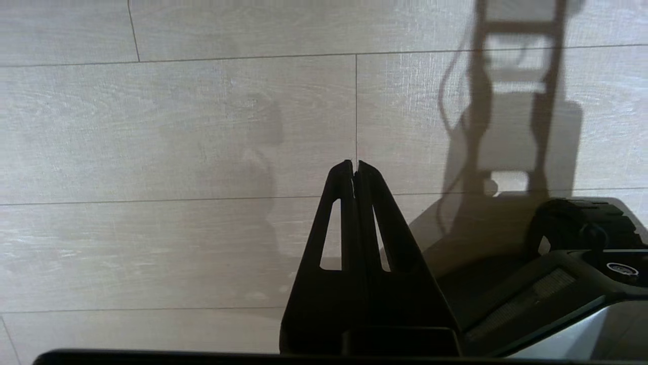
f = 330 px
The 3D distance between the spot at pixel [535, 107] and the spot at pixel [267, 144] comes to 37.3 centimetres.
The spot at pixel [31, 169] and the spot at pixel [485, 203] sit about 68.0 centimetres from each other.
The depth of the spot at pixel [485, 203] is 49.4 centimetres.
